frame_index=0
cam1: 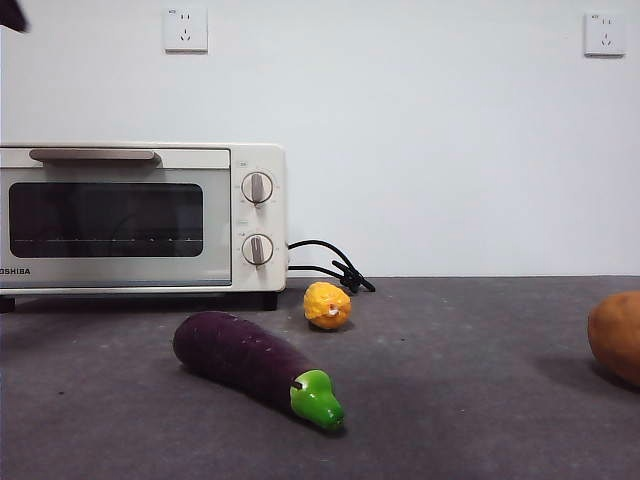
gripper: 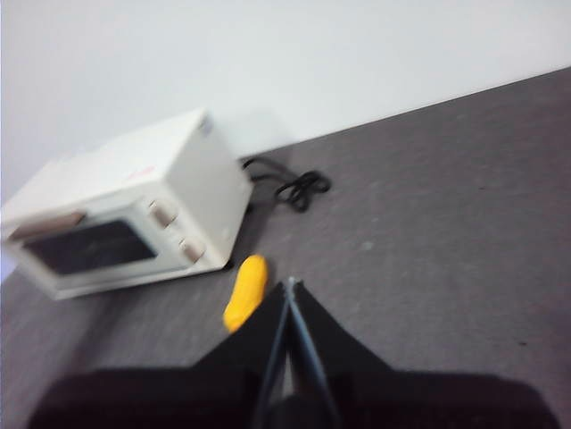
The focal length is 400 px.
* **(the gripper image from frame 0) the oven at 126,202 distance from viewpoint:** 541 mm
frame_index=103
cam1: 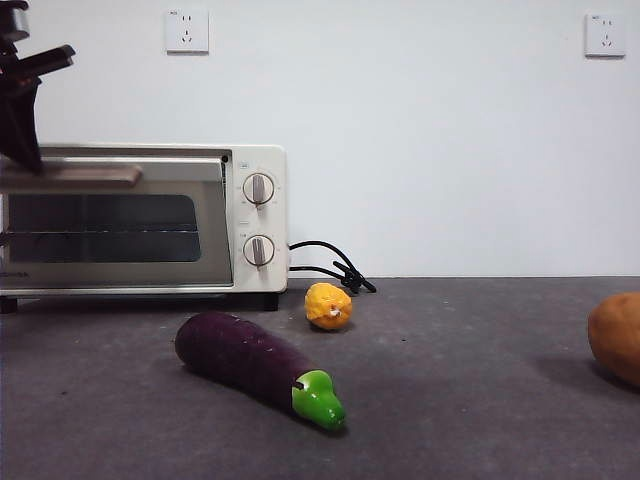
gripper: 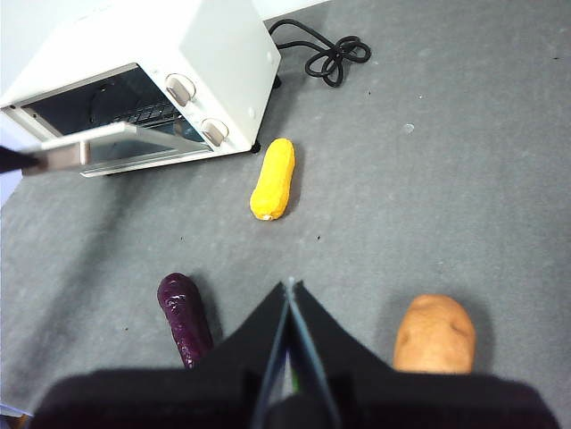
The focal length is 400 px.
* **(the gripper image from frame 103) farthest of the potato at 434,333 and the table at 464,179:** The table
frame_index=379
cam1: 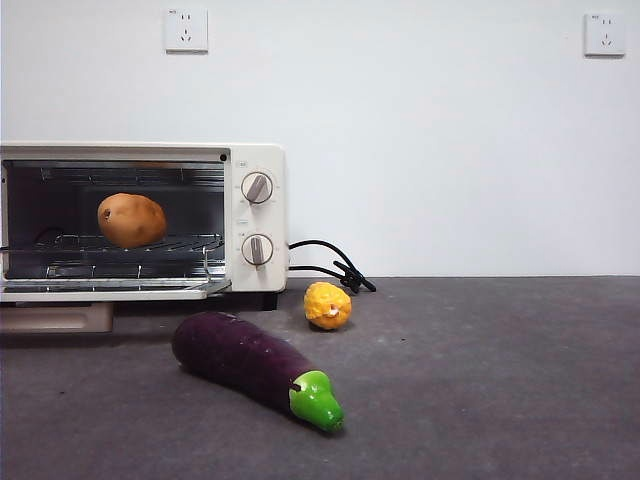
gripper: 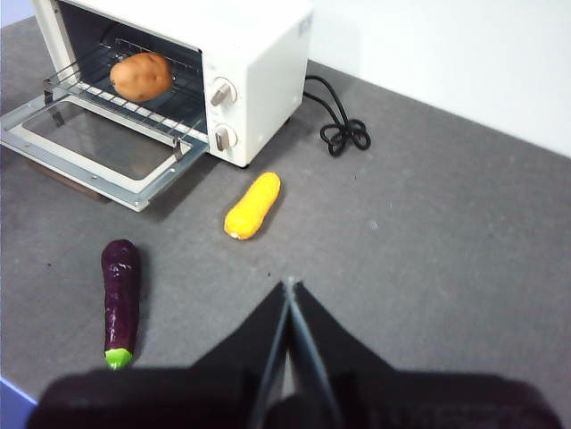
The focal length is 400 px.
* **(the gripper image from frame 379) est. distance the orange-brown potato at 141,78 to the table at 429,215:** 469 mm
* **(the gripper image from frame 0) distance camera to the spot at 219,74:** 813 mm
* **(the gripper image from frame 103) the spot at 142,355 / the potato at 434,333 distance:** 352 mm
